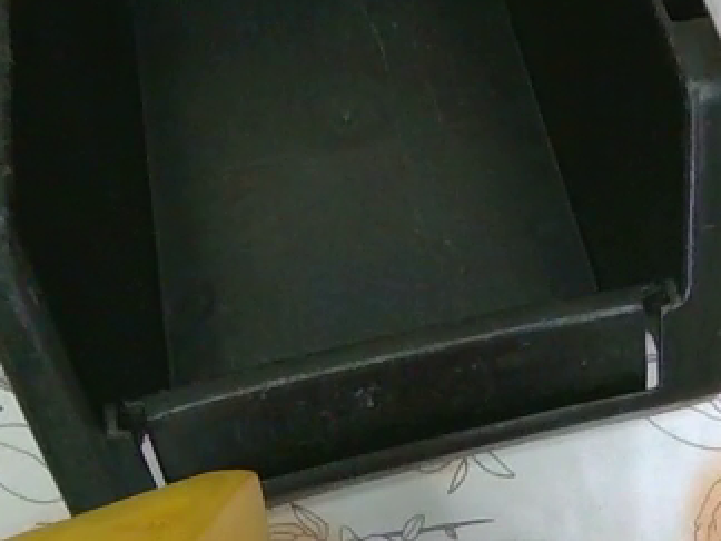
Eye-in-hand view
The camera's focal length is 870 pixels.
Can you tell how far the spot at (595, 343) is from the camera in cm? A rough figure will do.
Approx. 15 centimetres
Depth-wise, which is further back, the spot at (114, 415) or the spot at (7, 439)?
The spot at (7, 439)
How much farther from the viewer is the spot at (354, 128) than the spot at (14, 90) in cm? A rough figure will do.
Approx. 8 centimetres
In this picture, how far from the camera is the spot at (675, 27) in cm? A rough figure will do.
Approx. 13 centimetres
Does the spot at (136, 415) sit beyond the 30 centimetres mark from the camera? (Y/N)
N
Between the spot at (14, 90) and the spot at (354, 128), what's the distance in cm? A rough figure will do.
Approx. 10 centimetres
